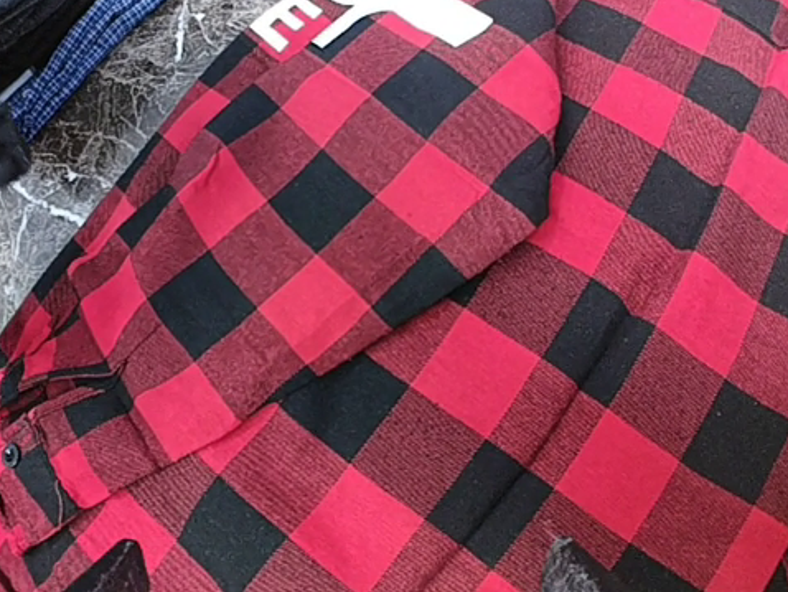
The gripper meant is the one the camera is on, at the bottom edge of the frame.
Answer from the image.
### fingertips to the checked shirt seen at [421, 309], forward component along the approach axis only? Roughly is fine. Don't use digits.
Fourteen centimetres.

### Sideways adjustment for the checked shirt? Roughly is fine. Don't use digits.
Three centimetres to the right.

